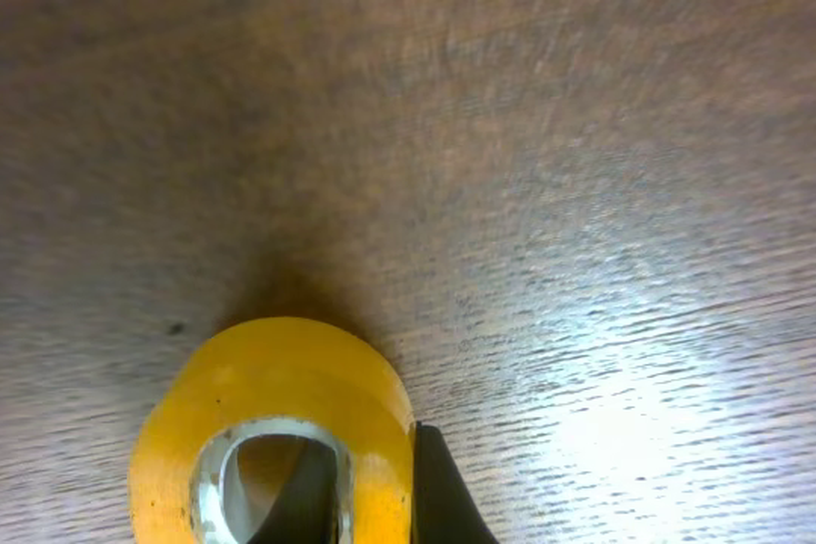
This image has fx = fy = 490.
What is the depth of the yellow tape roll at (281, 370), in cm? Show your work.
Physical size ≈ 4.6 cm
Edge pixels: (142, 430), (411, 430)
Size in pixels = 411 − 142 = 269 px
Depth = focal length × physical size / size in pixels = 490 × 4.6 / 269 = 8.4 cm
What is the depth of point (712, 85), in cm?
8.4
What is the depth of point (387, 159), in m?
0.088
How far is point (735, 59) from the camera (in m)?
0.083
